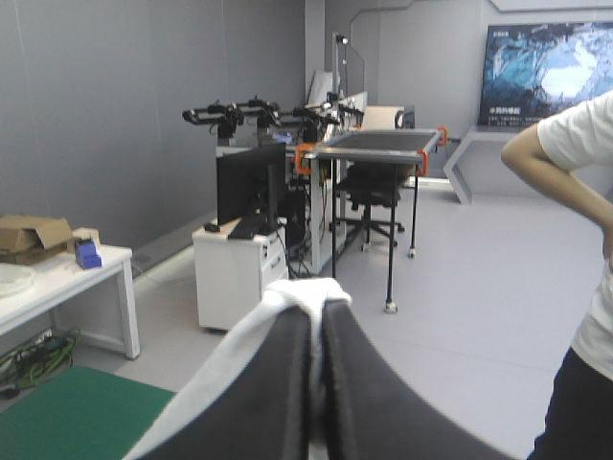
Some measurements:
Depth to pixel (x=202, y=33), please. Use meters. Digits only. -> 3.57
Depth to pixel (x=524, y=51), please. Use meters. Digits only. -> 4.47
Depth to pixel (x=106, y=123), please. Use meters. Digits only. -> 2.81
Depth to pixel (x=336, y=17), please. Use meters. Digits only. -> 5.29
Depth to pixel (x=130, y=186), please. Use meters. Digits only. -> 3.07
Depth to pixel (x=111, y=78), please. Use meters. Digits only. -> 2.80
